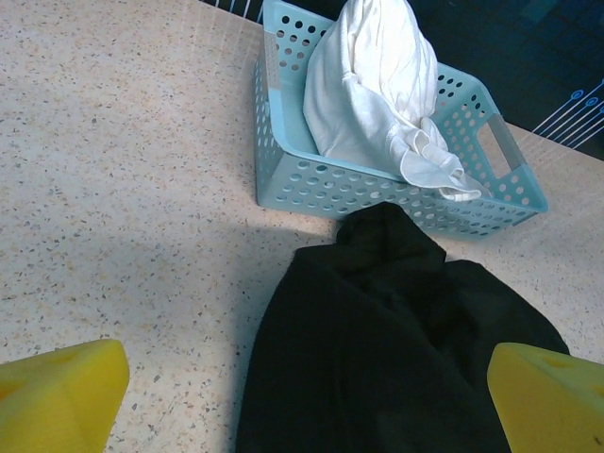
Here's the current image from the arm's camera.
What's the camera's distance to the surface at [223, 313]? 26.5 cm
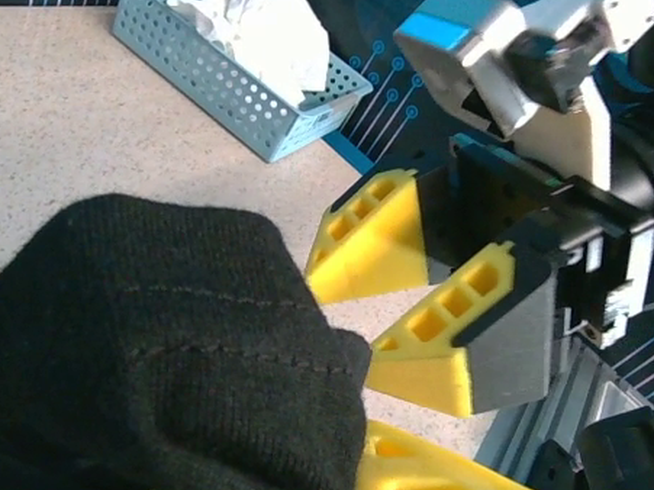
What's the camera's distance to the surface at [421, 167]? 23.0 cm
